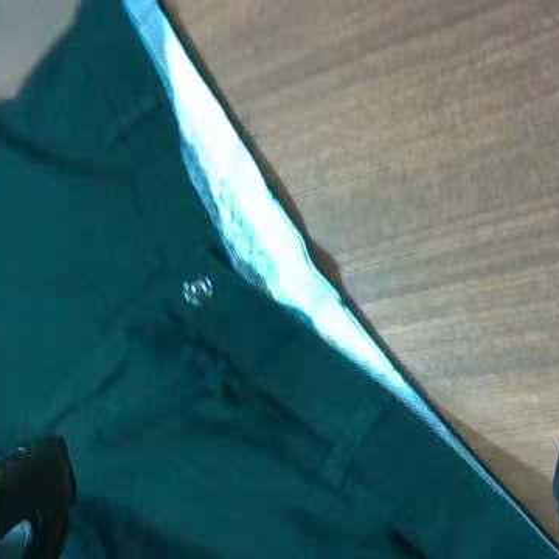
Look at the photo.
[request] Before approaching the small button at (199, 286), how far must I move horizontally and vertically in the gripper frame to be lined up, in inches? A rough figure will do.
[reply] Left by 3 in, down by 2 in.
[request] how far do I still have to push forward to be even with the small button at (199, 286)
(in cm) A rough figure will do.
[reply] 19 cm.
